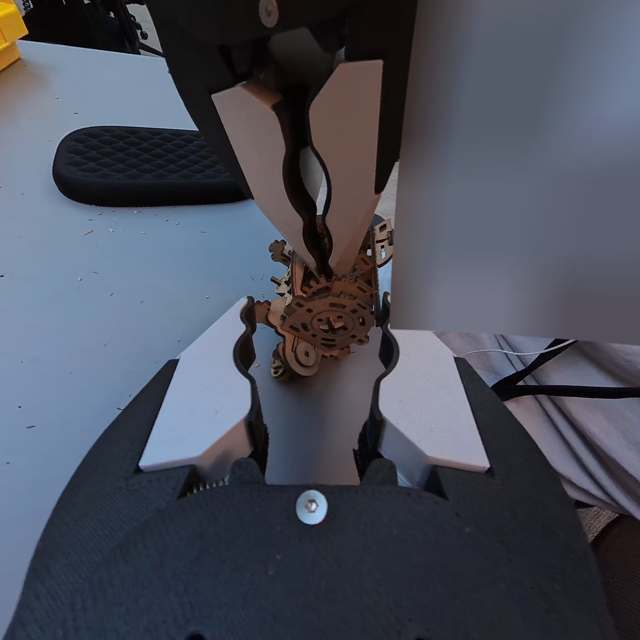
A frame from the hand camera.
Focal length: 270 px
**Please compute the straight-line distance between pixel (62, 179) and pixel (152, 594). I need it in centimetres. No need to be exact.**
32 cm

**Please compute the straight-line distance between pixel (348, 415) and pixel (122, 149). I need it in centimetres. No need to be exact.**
33 cm

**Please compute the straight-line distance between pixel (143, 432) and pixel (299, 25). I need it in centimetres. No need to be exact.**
12 cm

